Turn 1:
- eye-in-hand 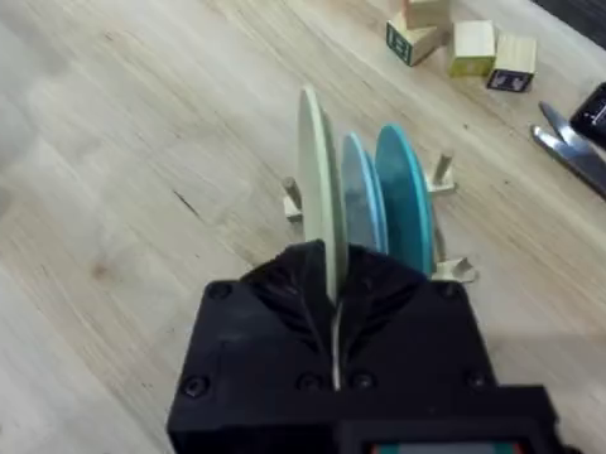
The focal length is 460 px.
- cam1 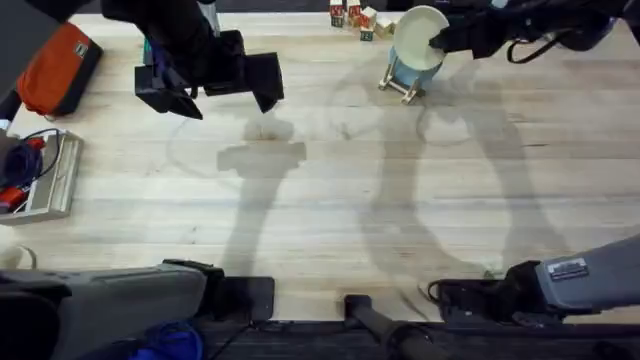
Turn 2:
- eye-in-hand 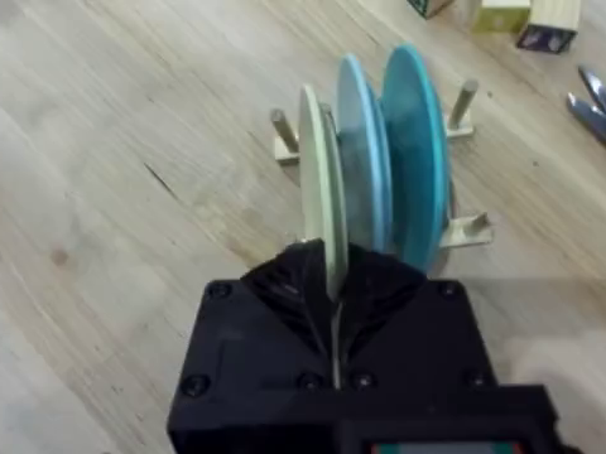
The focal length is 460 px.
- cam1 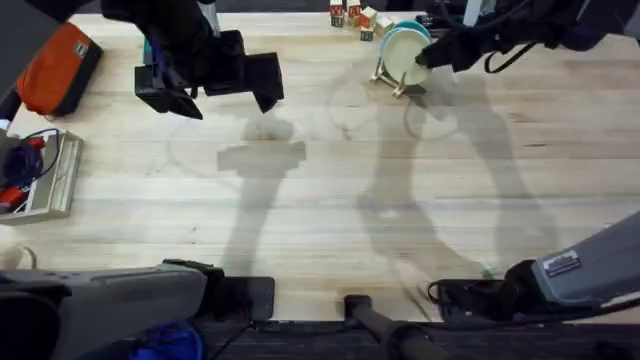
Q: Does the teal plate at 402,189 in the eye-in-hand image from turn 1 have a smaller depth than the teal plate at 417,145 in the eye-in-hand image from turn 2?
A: nope
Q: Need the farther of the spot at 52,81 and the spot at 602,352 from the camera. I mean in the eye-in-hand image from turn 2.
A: the spot at 52,81
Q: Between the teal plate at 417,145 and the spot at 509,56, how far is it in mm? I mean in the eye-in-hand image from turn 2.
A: 152 millimeters
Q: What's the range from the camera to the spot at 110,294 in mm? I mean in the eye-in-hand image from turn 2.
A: 314 millimeters
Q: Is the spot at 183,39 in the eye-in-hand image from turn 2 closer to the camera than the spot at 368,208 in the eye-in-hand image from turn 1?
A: nope
